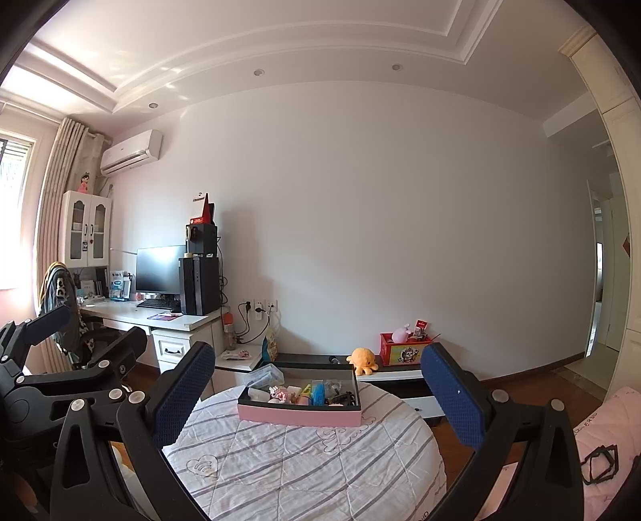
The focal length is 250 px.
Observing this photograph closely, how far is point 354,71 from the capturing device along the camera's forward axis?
147.3cm

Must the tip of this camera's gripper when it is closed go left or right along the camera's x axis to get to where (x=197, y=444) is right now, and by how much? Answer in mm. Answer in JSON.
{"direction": "left", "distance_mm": 240}

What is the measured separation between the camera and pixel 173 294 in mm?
1701

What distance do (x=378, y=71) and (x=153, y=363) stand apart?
10.600 feet

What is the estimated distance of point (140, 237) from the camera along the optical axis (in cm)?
180.9

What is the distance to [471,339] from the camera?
1.608 m

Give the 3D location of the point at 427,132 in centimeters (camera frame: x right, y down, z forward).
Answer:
(88.7, -112.9, 158.9)

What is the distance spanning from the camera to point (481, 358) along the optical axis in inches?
63.08

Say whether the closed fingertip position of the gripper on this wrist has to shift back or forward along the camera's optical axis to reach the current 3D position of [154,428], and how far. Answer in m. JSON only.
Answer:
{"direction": "back", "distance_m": 0.070}

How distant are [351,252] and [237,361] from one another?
40.71 inches

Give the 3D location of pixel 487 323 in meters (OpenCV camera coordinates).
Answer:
(1.362, 0.390, 1.592)

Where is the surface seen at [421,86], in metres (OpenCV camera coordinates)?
(0.925, -1.646, 1.545)

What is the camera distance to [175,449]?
0.338 meters

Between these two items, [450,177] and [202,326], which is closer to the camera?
[202,326]

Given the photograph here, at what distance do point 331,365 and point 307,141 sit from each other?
1.599 m

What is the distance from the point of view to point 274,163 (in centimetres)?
169.2

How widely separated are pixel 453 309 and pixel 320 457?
5.258 ft

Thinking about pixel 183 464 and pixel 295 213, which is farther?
pixel 295 213

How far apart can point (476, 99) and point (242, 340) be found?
2977 millimetres

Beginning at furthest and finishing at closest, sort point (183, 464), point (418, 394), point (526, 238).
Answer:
1. point (526, 238)
2. point (418, 394)
3. point (183, 464)

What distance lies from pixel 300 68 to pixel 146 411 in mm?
2153

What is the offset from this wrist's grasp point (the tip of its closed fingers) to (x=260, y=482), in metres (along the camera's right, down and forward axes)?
(-0.095, 0.312, 0.167)

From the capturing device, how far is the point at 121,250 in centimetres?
183.6

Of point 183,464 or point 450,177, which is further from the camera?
point 450,177

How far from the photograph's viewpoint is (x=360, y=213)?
5.433 feet

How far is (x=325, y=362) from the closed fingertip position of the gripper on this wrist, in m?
1.501

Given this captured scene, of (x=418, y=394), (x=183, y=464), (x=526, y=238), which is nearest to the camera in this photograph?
(x=183, y=464)
